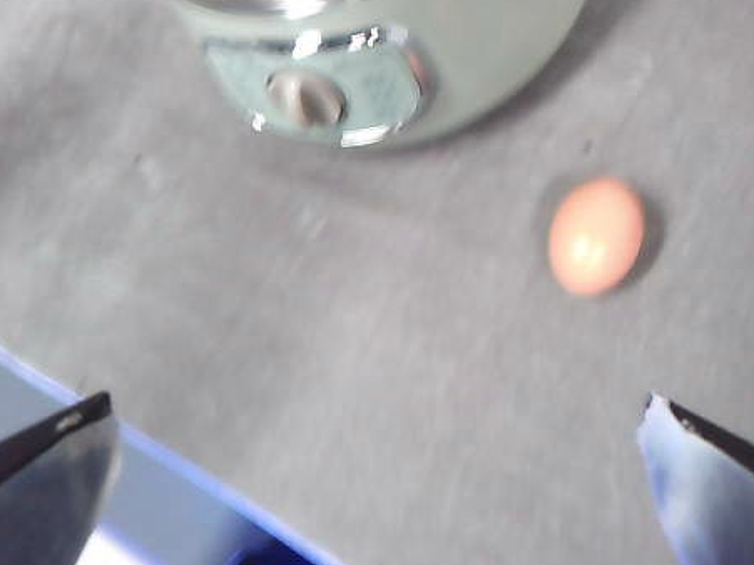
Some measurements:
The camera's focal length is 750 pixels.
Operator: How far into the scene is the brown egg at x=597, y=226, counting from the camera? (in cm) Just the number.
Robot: 36.2
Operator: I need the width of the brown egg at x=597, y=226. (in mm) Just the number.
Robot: 42
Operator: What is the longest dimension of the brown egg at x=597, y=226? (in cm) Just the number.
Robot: 6.0
